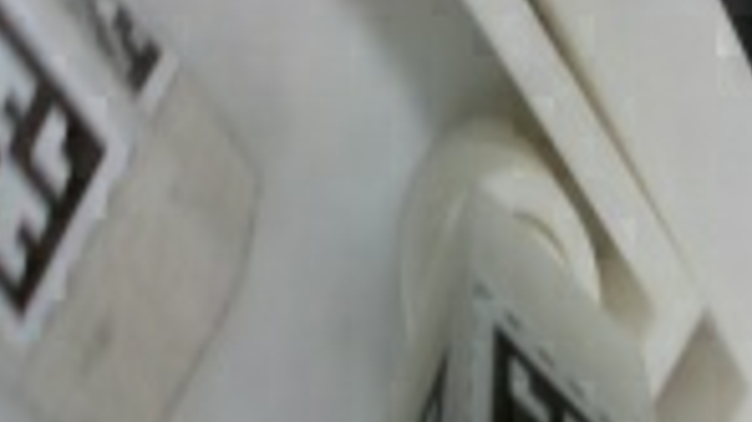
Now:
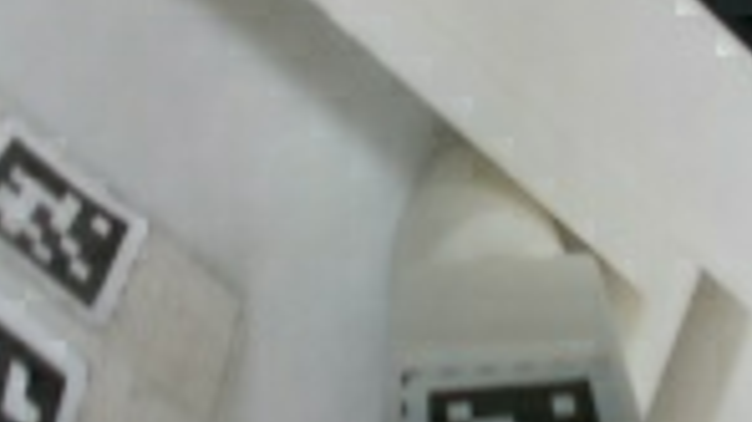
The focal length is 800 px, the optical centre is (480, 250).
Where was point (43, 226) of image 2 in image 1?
[89, 4]
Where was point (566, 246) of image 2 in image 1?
[586, 239]
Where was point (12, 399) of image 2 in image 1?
[45, 146]
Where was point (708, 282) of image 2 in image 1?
[709, 324]
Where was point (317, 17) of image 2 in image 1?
out of view
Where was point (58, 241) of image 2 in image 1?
[103, 25]
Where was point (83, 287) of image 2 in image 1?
[127, 76]
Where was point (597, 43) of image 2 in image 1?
[646, 58]
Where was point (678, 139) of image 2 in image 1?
[701, 179]
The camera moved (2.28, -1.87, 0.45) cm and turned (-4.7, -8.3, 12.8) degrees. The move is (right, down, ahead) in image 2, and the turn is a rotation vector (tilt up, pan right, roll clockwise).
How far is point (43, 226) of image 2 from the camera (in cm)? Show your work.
Match in image 1: (89, 4)
Lens distortion: small, but non-square pixels can throw off triangulation
Estimated depth ≈ 13.1 cm
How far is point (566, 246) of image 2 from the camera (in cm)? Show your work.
Match in image 1: (586, 239)
Lens distortion: small
Without the rotation = (586, 239) rotated by (4.7, 8.3, -12.8) degrees = (694, 135)
Shift in x = 694 - 566 = 128 px
Pixels from centre = 694 - 480 = 214 px
Depth = (focal length × move right - pixels from centre × move ahead) / shift = (800 × 2.28 - 214 × 0.45) / 128 = (1824 - 96.3) / 128 = 1727.7 / 128 = 13.5 cm
